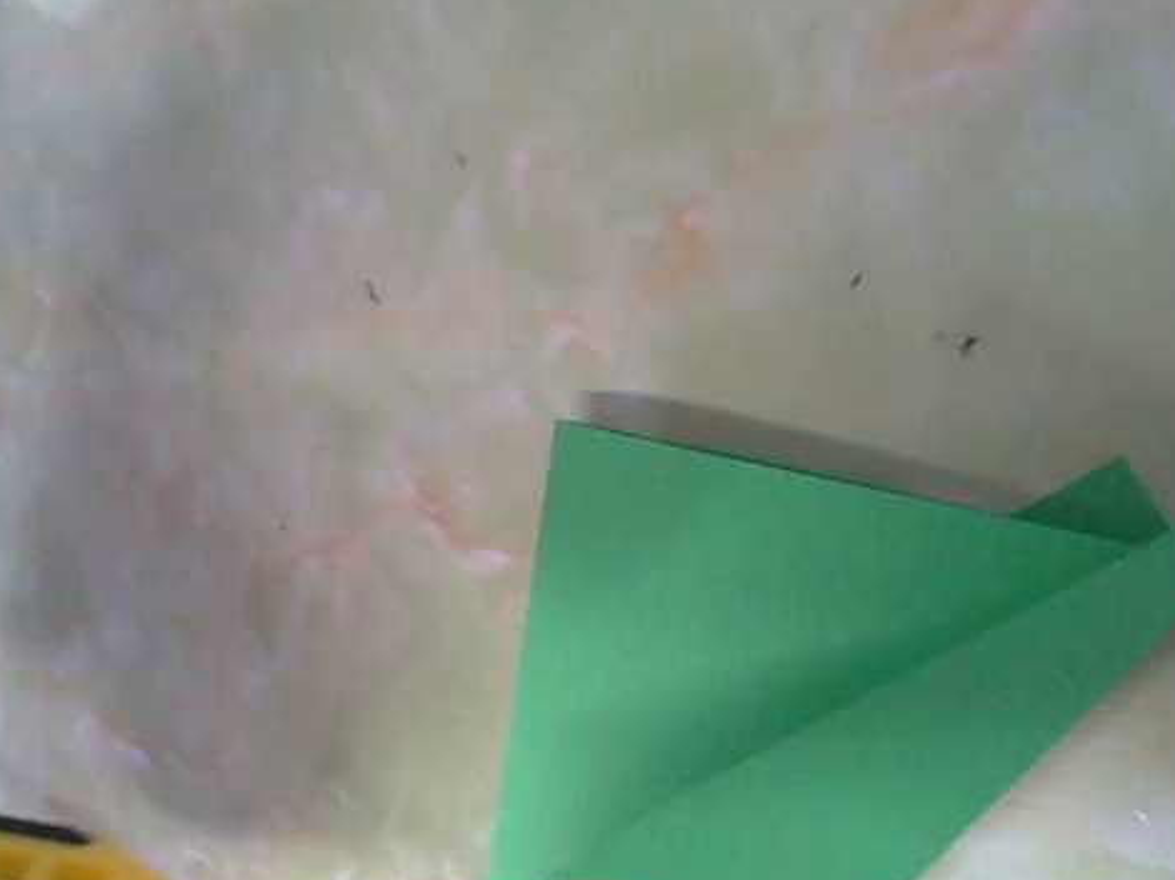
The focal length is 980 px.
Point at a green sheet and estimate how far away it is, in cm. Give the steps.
Location: (788, 673)
Opposite edges: (522, 647), (1066, 729)
Size in the image = √((1066 − 522)² + (729 − 647)²) = 550 px
Real size ≈ 8.2 cm
Depth = focal length × real size ÷ size in the image = 980 × 8.2 ÷ 550 = 14.6 cm
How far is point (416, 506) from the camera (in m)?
0.18
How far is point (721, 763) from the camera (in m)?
0.14
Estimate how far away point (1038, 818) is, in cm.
11.9
